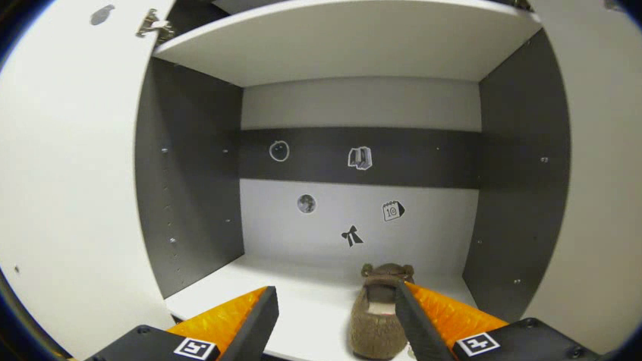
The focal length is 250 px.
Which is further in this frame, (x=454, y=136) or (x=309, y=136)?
(x=309, y=136)

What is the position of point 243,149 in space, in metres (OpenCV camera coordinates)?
(-0.170, -0.078, 0.501)

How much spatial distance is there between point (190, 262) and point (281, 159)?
0.937 ft

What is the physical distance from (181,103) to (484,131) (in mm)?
526

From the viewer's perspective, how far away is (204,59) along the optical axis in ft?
1.038

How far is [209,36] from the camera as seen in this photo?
245 mm

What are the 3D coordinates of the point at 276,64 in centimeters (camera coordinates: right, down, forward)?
(-8.1, -23.2, 37.6)

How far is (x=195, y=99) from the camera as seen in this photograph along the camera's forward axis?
0.363 meters

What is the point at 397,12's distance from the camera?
0.646ft

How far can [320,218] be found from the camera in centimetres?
46.5

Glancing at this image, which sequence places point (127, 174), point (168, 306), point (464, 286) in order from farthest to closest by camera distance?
1. point (464, 286)
2. point (168, 306)
3. point (127, 174)

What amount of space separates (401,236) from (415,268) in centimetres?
8.7

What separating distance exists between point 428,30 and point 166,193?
1.482ft

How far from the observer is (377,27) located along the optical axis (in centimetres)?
23.8

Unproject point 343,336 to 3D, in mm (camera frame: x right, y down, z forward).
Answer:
(27, 238, 259)

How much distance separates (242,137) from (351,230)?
0.321m

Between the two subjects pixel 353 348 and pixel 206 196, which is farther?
pixel 206 196

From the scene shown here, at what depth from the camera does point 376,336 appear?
0.621 ft

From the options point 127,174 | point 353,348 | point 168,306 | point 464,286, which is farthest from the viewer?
point 464,286

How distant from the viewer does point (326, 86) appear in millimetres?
443

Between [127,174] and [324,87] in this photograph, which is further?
[324,87]

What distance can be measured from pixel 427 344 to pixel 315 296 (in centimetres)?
32.8

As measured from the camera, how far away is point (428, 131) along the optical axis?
395 mm
